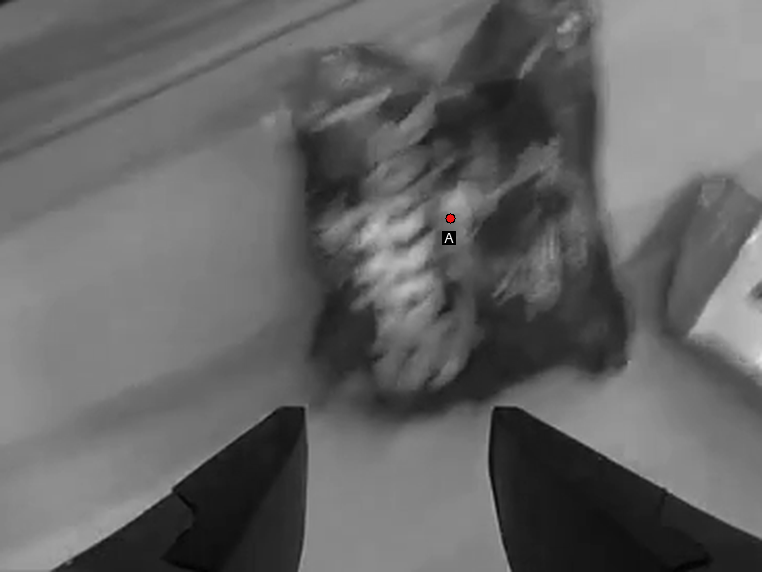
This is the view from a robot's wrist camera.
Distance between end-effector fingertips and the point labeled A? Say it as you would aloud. Four centimetres
